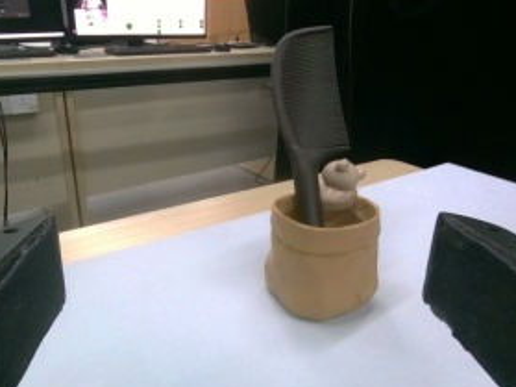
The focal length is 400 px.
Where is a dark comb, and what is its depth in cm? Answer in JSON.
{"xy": [309, 113], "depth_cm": 30.9}
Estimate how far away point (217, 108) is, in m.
1.665
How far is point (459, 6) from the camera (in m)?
1.074
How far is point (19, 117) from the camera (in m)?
1.281
